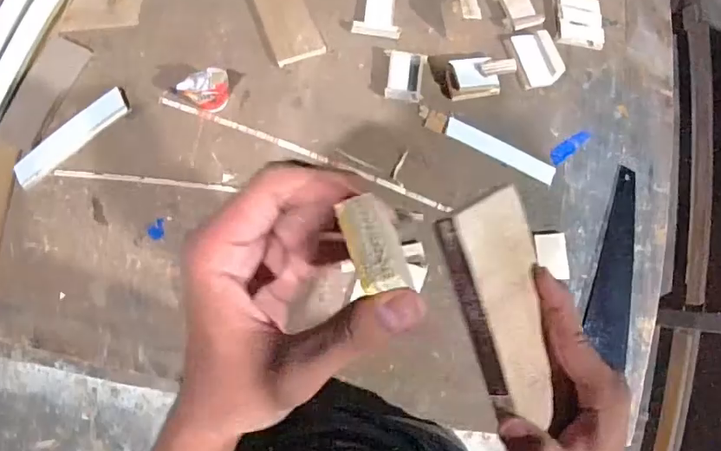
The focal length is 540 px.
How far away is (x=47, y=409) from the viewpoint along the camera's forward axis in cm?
124.7

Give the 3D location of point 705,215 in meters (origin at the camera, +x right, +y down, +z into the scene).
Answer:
(0.960, -0.057, 1.282)

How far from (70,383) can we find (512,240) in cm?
135.6

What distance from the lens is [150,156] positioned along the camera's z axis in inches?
26.60

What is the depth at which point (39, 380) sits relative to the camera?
1.242 metres

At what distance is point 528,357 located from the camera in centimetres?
27.6

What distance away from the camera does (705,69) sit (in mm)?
1302

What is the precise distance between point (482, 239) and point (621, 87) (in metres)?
0.608

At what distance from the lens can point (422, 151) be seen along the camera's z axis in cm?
69.5

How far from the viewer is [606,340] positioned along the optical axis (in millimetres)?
665

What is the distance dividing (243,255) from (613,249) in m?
0.605

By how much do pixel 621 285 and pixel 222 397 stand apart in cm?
62.5

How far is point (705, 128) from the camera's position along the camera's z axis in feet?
4.323

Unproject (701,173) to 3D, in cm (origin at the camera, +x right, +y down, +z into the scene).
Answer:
(97.9, -18.3, 132.6)

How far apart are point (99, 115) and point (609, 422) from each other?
2.243 feet

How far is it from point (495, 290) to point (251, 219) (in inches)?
4.90

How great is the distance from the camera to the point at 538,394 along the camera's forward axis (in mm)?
276

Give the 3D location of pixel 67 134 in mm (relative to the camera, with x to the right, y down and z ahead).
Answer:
(-399, -136, 650)
